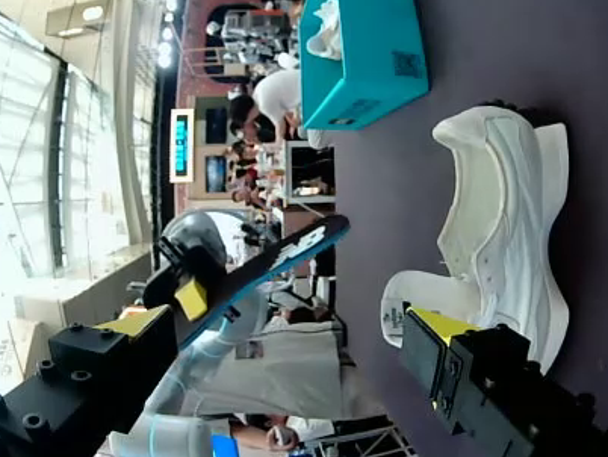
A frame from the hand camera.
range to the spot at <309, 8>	62 cm
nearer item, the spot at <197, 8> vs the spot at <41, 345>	the spot at <41, 345>
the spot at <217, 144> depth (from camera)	717 cm
